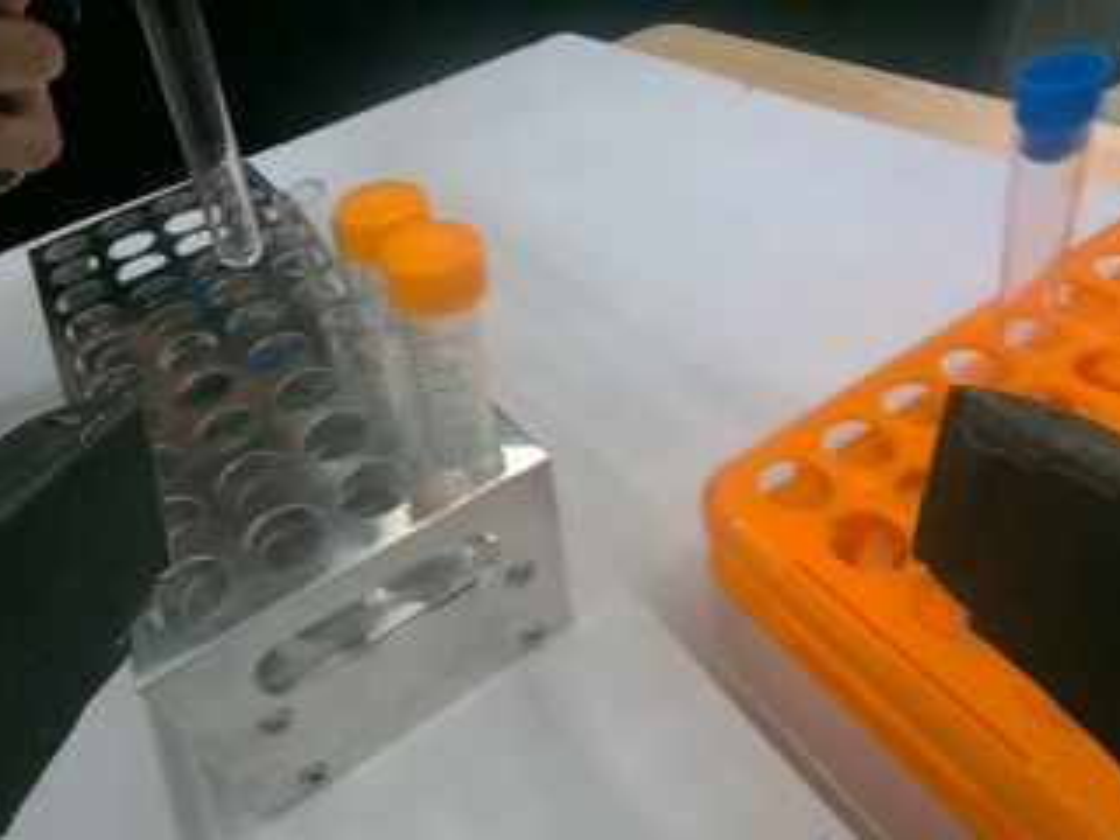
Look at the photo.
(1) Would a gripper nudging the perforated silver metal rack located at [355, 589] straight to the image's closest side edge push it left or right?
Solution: left
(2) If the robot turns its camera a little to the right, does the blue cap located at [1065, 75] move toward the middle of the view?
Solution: yes
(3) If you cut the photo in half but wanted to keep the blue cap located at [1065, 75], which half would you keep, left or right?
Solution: right
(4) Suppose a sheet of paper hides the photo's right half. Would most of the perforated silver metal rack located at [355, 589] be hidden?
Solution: no
